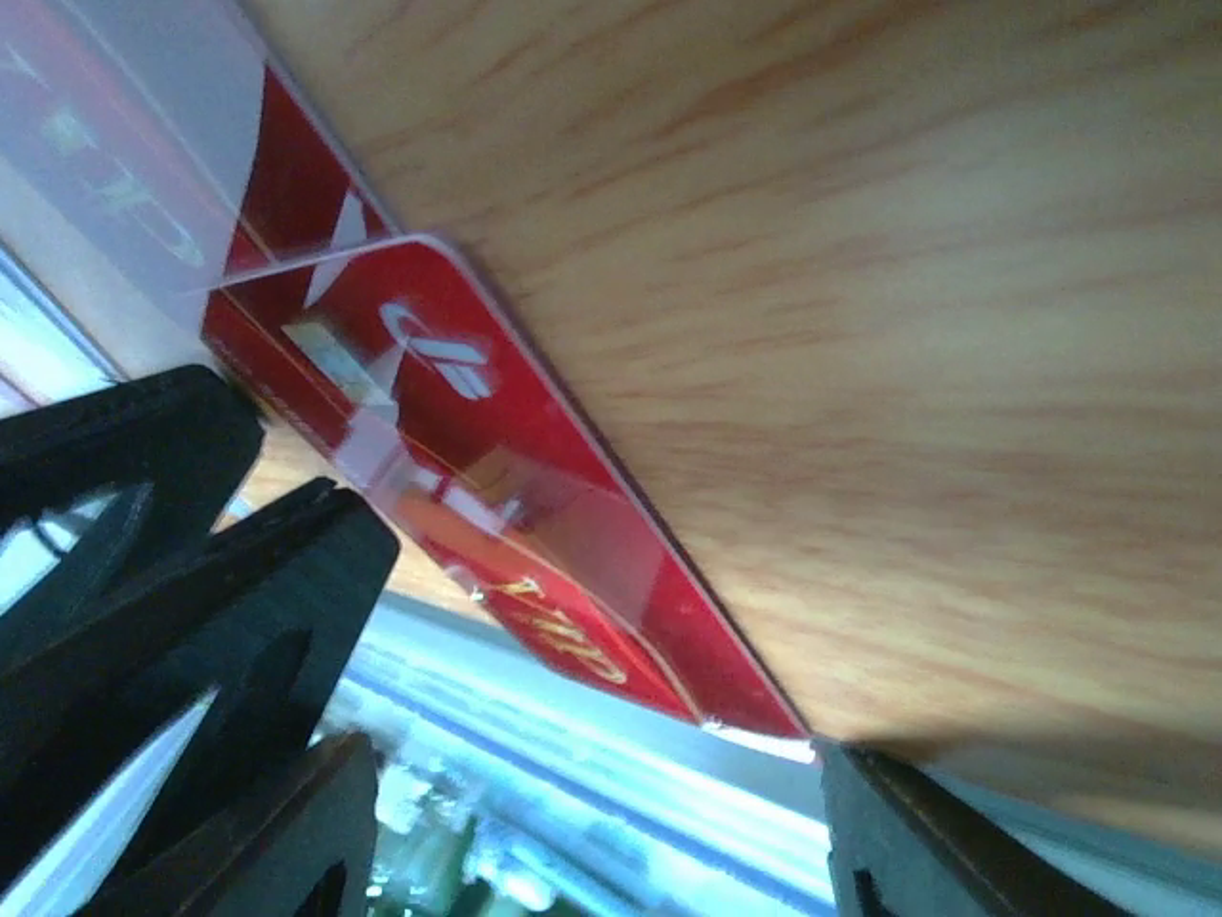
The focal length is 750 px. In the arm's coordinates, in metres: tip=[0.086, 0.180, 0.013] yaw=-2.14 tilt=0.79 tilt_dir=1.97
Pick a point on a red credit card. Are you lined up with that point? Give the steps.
Red credit card: pixel (384, 348)
Where the gripper would land if it went straight down: (646, 652)
Gap right in the image ≈ -0.027 m
Gap up in the image ≈ 0.048 m
Image right, in the arm's axes = (cos(yaw), sin(yaw)) = (cos(-2.14), sin(-2.14)) = (-0.539, -0.842)
Image up, in the arm's axes = (-sin(yaw), cos(yaw)) = (0.842, -0.539)
Move = gap right * image right + gap up * image up = -0.027 * (-0.539, -0.842) + 0.048 * (0.842, -0.539) = (0.055, -0.003) m
Target = tip + move = (0.086, 0.180) + (0.055, -0.003) = (0.141, 0.177) m
Distance to move = sqrt(0.055^2 + (-0.003)^2) = 0.055 m
Lined up (within 0.02 m)? 0.055 >= 0.02, so no
